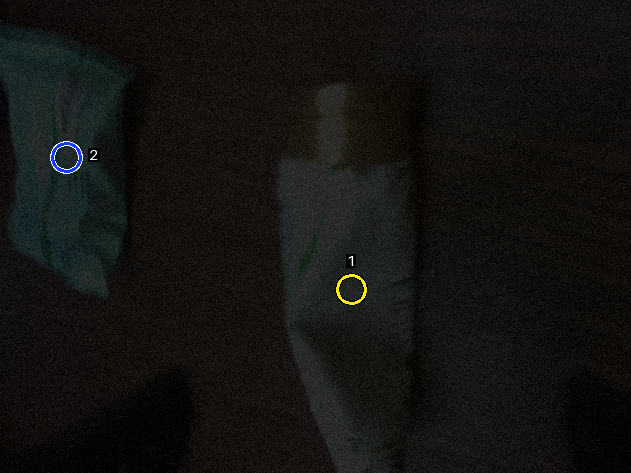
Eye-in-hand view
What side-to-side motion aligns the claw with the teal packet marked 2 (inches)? 5.8 inches left.
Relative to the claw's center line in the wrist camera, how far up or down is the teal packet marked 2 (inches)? 0.9 inches up.
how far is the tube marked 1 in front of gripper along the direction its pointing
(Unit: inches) 3.0 inches.
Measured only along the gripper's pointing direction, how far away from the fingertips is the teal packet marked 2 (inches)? 4.8 inches.
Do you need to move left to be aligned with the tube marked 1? Yes.
